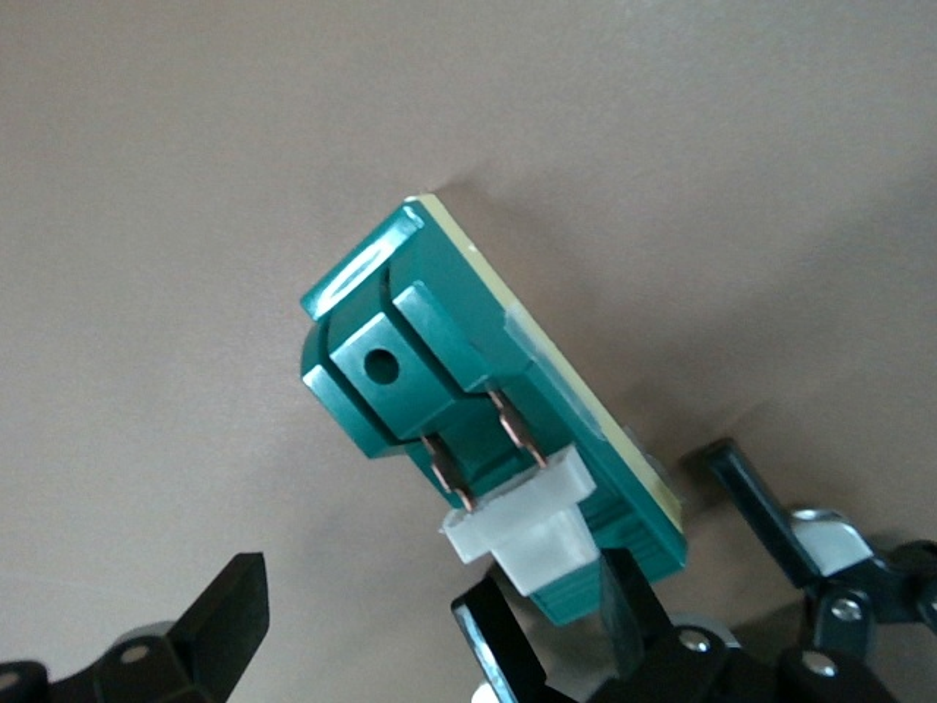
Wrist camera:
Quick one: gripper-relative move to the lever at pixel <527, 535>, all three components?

24 mm right, 20 mm up and 28 mm back

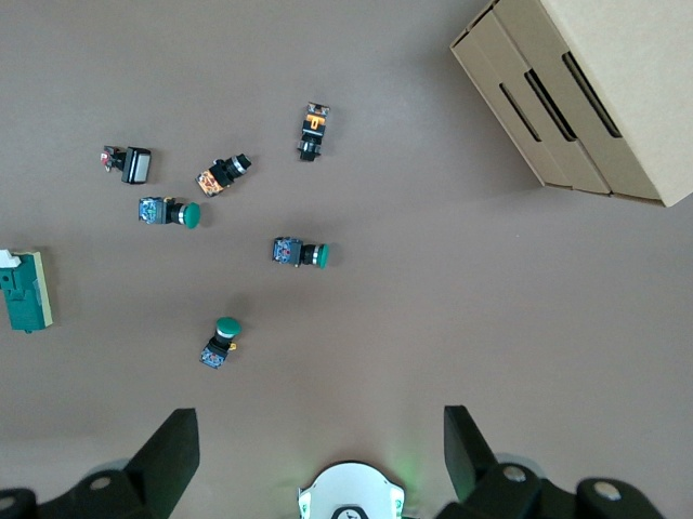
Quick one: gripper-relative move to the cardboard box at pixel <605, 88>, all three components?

227 mm right, 182 mm up and 203 mm forward

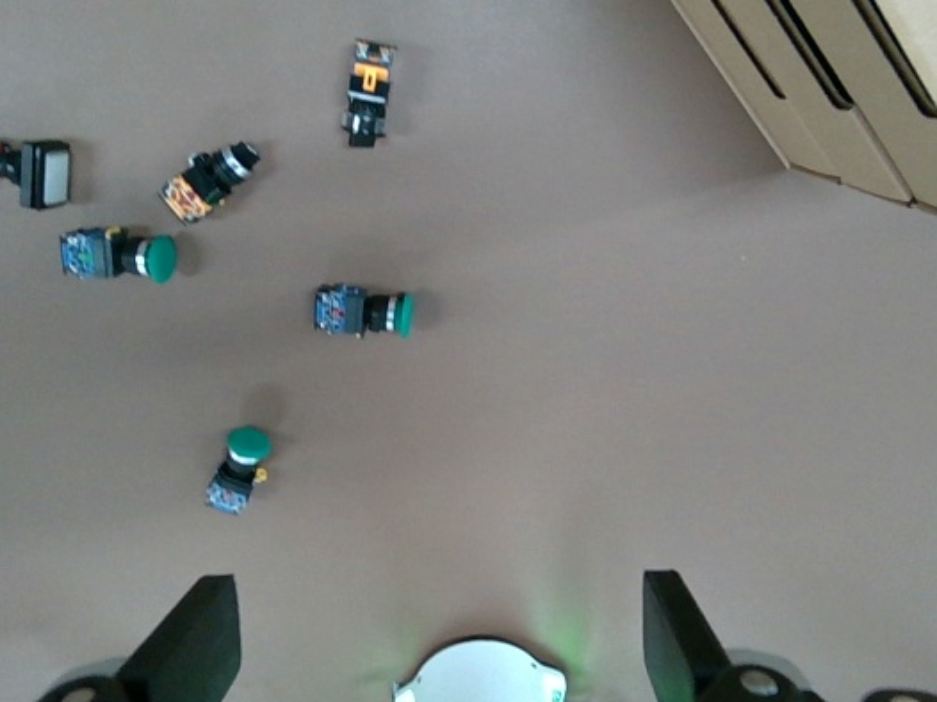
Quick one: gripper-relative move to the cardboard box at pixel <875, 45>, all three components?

193 mm right, 174 mm up and 174 mm forward

